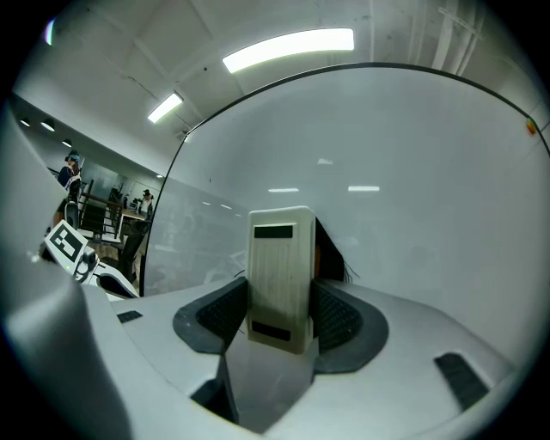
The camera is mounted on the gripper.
How much farther from the viewer is the surface at column 199, row 205 than the pale eraser at column 280, row 276? Measure in cm. Round it. Say it as you would aloud.
Answer:
Fifteen centimetres
How much farther from the viewer is the surface at column 308, row 181 than the surface at column 366, row 195? Measure in cm. Round it. Say it as you would aloud.
Answer:
Three centimetres
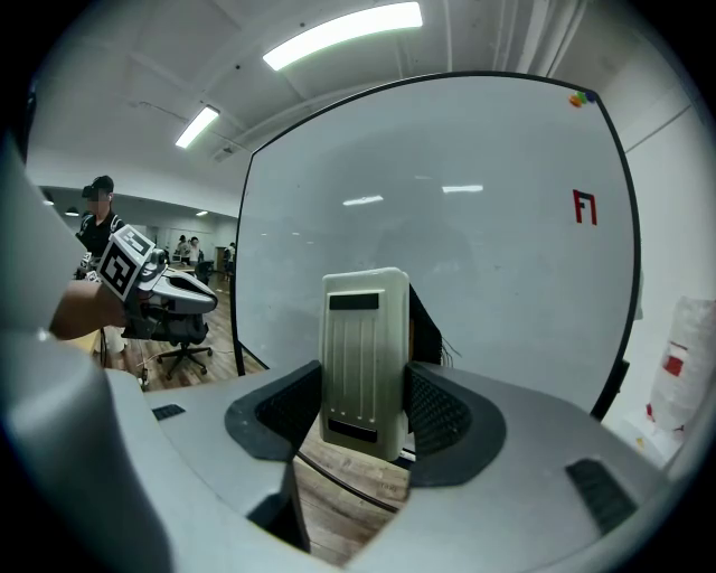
How much farther from the viewer is the surface at column 304, row 265 than the cream eraser at column 364, row 359? Measure in cm. Round it. Say it as you would aloud.
Answer:
Thirty-four centimetres
How much farther from the viewer is the surface at column 223, row 289 than the surface at column 278, row 247? Measure in cm. Round it. Say it as you would aloud.
Answer:
Three hundred seventy-three centimetres
